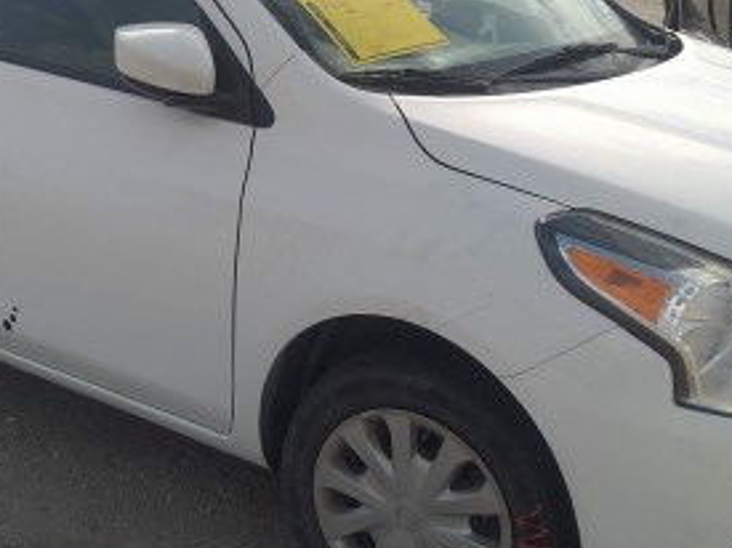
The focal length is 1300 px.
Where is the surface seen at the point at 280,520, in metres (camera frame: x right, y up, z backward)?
(-0.23, -0.67, -3.47)

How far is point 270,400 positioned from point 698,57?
61.9 inches

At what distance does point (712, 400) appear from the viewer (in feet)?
7.75

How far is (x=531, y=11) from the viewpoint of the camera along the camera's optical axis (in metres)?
3.53

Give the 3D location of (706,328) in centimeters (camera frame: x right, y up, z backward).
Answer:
(62, -10, -239)

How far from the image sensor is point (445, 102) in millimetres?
2826

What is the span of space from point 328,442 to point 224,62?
0.88 meters

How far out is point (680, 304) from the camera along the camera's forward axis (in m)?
2.40

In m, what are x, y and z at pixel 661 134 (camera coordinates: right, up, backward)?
(0.63, 0.30, -2.82)

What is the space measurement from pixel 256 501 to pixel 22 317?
0.81 metres

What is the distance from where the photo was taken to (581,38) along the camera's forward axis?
3511 millimetres

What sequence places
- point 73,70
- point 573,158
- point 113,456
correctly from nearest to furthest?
point 573,158 < point 73,70 < point 113,456

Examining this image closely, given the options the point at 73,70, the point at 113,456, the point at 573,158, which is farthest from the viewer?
the point at 113,456

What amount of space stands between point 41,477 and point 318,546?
1056 millimetres

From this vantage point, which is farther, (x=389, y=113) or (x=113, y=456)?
(x=113, y=456)

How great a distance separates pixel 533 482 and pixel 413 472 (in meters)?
0.31

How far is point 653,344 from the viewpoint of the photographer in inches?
93.2

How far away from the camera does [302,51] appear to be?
2.88 metres

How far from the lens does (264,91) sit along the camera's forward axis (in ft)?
9.38

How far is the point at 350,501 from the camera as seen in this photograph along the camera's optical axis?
115 inches

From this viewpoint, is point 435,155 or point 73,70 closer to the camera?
point 435,155

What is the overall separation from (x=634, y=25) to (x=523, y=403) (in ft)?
5.65

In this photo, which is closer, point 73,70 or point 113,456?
point 73,70
